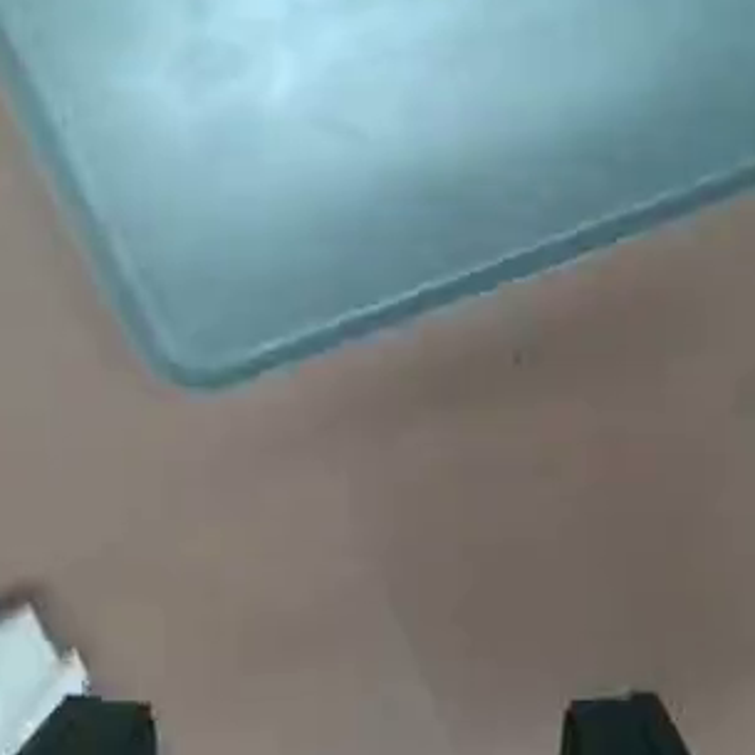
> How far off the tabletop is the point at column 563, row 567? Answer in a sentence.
Its height is 0.0 centimetres.
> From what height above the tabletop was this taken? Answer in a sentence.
The camera is at 46.5 centimetres.
